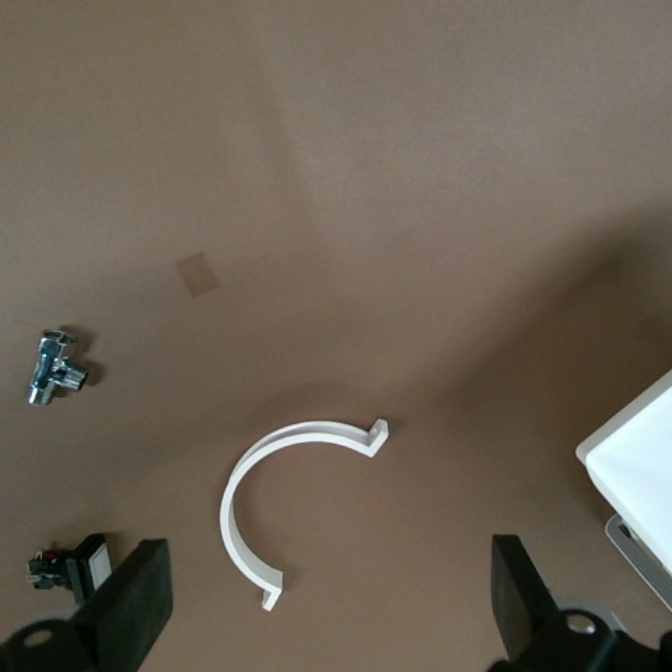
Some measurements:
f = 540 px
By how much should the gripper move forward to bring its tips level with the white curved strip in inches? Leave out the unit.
11.2
